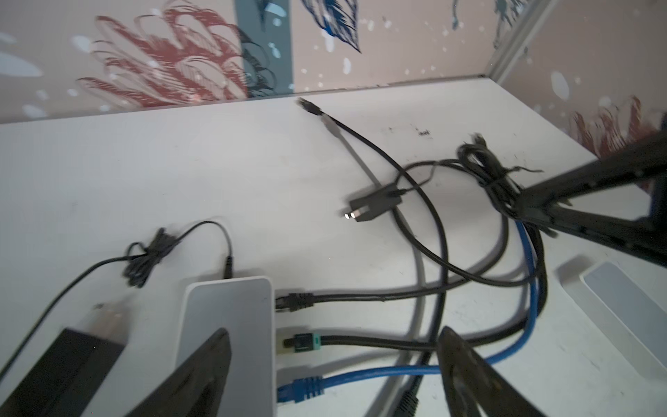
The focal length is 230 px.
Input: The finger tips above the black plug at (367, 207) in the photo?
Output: No.
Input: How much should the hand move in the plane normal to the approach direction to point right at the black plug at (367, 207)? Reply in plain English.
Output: Move 0.047m right and 0.047m down.
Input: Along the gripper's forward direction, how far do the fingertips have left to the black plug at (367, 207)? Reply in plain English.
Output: 0.197m forward.
